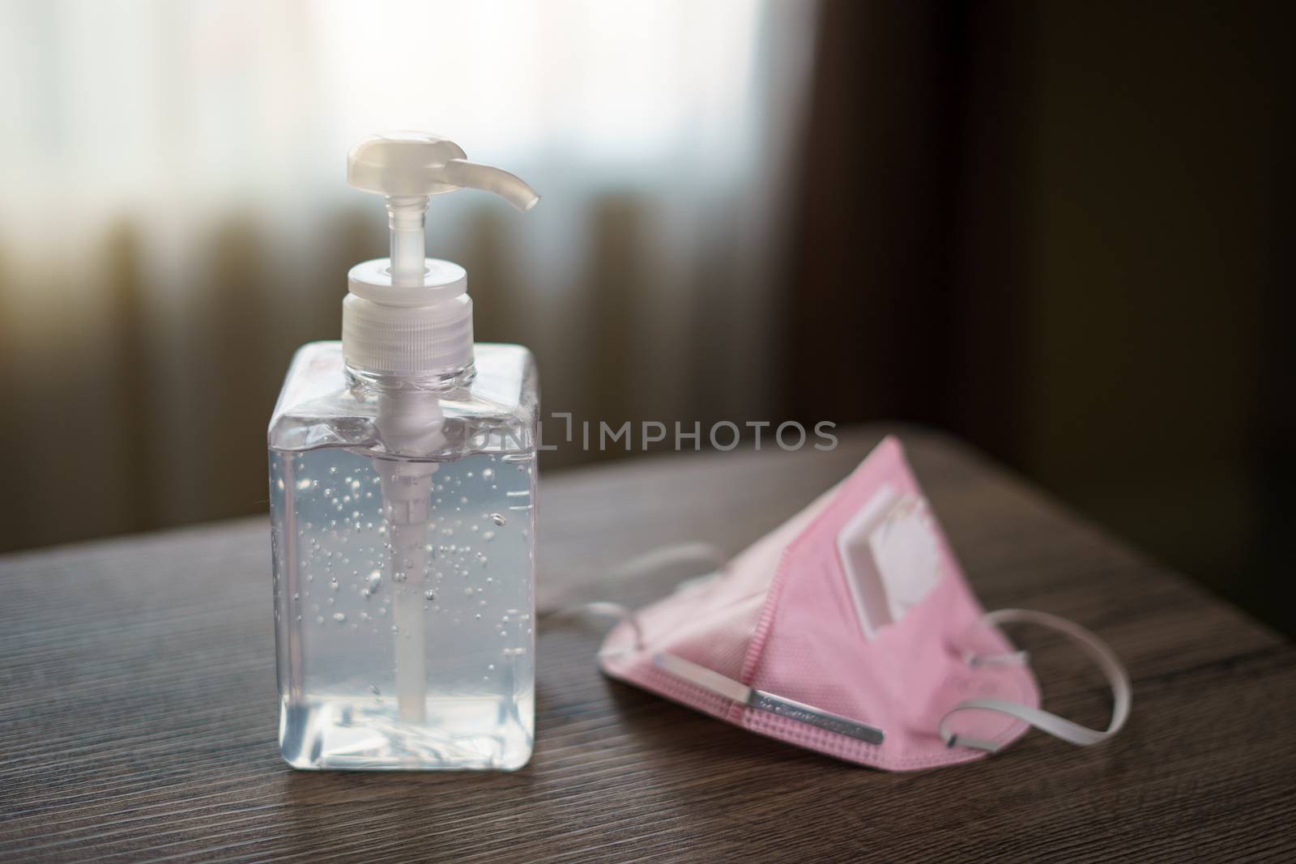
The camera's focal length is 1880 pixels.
Does the pump nozzle seen at (x=410, y=355) sit beyond the 100 cm mark from the camera? (Y/N)

N

Camera-to-metal nose clip seen at (x=768, y=700) range? I need it in centimetres.

51.1

Depth reading at the surface at (x=898, y=667)? I need it in centimetres.

53.2

please estimate depth for the mask ear loop seen at (x=1038, y=714)
I need it in centimetres.

51.1

Estimate how far from the lens the pump dispenser seen at (x=405, y=505) is. I need it in centimetres.

48.6

I want to know how far the pink face mask seen at (x=852, y=636) is from the camera. I need it in centimetres.

52.5

I want to know how far the surface at (x=765, y=634) is from the camera. I need it in centimetres.

51.6

Quick sanity check: the surface at (x=412, y=358) more than 21 cm out from the camera? (Y/N)

Y

